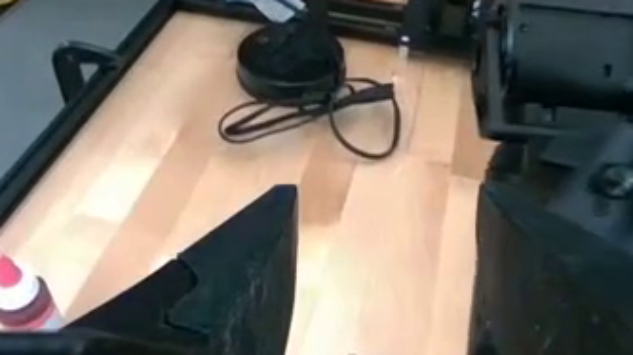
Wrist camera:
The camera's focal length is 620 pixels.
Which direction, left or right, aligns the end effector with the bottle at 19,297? left
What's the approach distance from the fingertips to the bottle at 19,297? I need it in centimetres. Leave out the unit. 23.2
